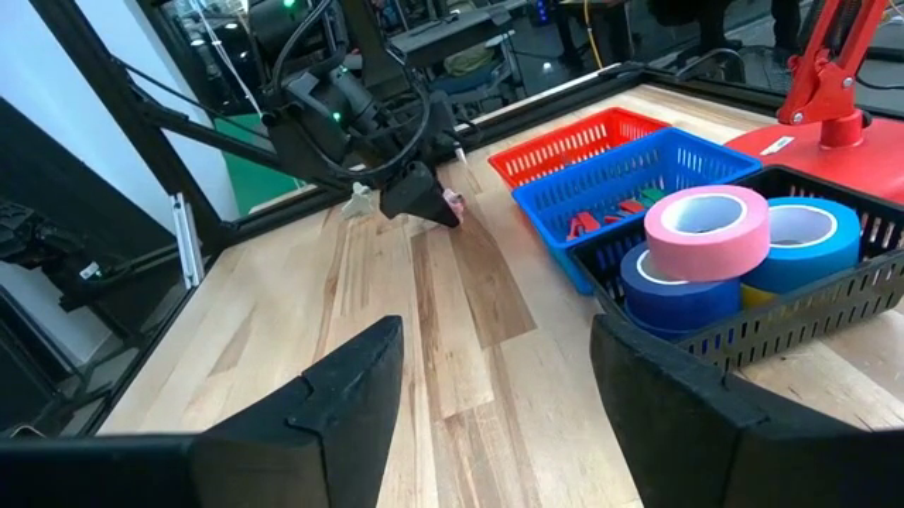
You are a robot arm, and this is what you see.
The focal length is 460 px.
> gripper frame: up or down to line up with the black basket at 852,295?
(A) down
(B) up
A
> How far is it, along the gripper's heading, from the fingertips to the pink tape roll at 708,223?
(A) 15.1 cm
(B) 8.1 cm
A
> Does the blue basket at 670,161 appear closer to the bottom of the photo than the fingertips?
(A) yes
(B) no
B
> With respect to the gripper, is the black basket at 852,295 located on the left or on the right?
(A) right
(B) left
A
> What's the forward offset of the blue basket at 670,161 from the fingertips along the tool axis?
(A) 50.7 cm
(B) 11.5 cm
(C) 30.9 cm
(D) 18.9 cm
C
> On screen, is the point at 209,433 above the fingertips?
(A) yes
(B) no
B
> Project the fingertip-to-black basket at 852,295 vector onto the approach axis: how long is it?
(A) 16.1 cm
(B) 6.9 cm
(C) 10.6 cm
C
